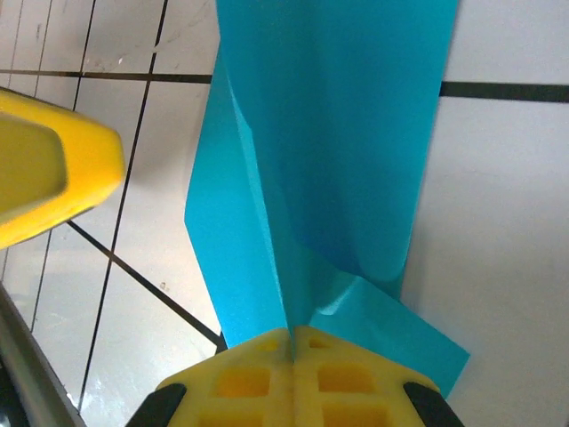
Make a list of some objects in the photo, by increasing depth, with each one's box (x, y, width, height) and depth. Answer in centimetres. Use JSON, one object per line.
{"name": "yellow plastic object", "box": [0, 89, 124, 160], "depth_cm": 7.7}
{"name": "gray metal bar", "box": [0, 284, 85, 143], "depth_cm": 24.8}

